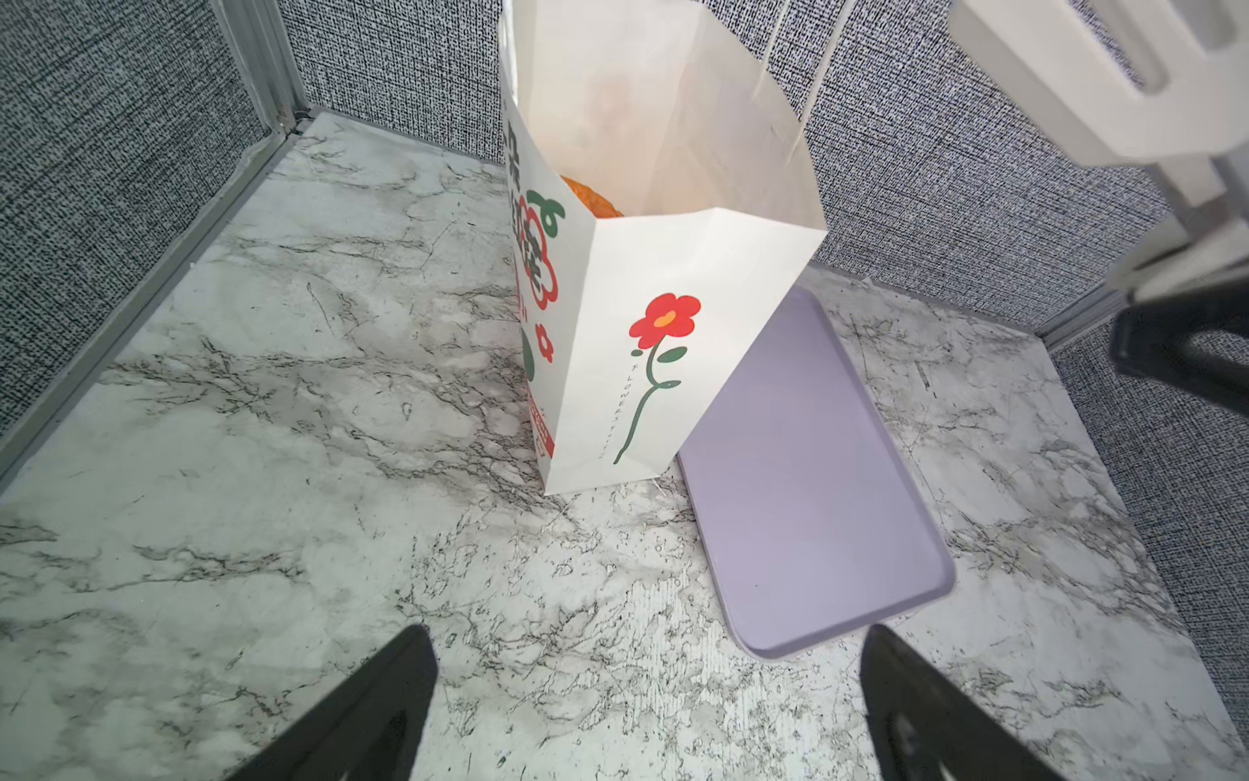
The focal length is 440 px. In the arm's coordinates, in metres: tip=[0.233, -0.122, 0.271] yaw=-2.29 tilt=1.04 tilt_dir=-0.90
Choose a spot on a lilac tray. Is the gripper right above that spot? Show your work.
Lilac tray: at (821, 541)
Spot straight below the gripper: (529, 677)
Gap right in the image ≈ 0.267 m
Gap up in the image ≈ 0.106 m
Image right, in the arm's axes = (cos(yaw), sin(yaw)) = (cos(-2.29), sin(-2.29)) = (-0.659, -0.752)
Image up, in the arm's axes = (-sin(yaw), cos(yaw)) = (0.752, -0.659)
Move = gap right × image right + gap up × image up = 0.267 × (-0.659, -0.752) + 0.106 × (0.752, -0.659) = (-0.096, -0.271) m
Goal = tip + move = (0.233, -0.122) + (-0.096, -0.271) = (0.137, -0.393) m
Length of the move = √((-0.096)² + (-0.271)²) = 0.288 m
Lined up (within 0.02 m)? 0.288 ≥ 0.02, so no
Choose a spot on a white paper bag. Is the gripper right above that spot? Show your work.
White paper bag: at (644, 109)
Spot straight below the gripper: (529, 677)
Gap right in the image ≈ 0.026 m
Gap up in the image ≈ 0.346 m
Image right, in the arm's axes = (cos(yaw), sin(yaw)) = (cos(-2.29), sin(-2.29)) = (-0.659, -0.752)
Image up, in the arm's axes = (-sin(yaw), cos(yaw)) = (0.752, -0.659)
Move = gap right × image right + gap up × image up = 0.026 × (-0.659, -0.752) + 0.346 × (0.752, -0.659) = (0.243, -0.248) m
Goal = tip + move = (0.233, -0.122) + (0.243, -0.248) = (0.476, -0.370) m
Length of the move = √(0.243² + (-0.248)²) = 0.347 m
Lined up (within 0.02 m)? 0.347 ≥ 0.02, so no
